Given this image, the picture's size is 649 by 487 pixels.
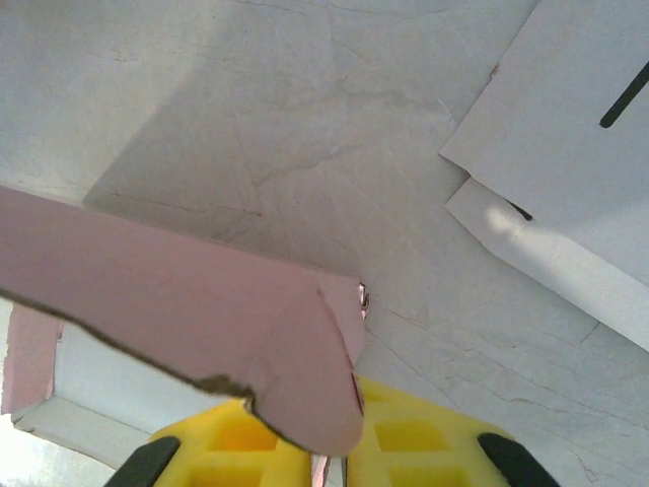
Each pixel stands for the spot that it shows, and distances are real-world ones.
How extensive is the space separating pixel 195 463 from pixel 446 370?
18.5 cm

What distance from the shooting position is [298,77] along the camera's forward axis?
0.704 ft

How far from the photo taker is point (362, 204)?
21.6 centimetres

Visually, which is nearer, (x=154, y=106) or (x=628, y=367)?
(x=628, y=367)

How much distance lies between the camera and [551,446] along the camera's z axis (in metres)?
0.210

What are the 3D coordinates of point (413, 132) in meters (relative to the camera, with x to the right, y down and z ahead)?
(0.048, -0.058, 0.205)

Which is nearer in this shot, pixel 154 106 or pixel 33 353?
pixel 154 106

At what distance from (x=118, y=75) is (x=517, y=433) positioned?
1.010ft

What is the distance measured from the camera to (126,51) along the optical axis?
0.773 feet

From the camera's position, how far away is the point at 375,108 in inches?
8.17

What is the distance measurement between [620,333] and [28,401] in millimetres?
356

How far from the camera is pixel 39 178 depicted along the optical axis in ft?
0.860

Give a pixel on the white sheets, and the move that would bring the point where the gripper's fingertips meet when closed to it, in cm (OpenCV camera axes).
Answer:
[568,132], offset (10.3, -8.3, 7.4)

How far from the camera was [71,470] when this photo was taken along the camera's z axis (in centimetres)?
29.0

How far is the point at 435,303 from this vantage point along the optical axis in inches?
8.43

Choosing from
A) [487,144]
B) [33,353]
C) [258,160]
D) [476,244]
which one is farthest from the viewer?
[33,353]

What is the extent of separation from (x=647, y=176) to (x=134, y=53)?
26.9 centimetres

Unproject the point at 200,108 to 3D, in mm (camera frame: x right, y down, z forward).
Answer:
(-69, -79, 230)
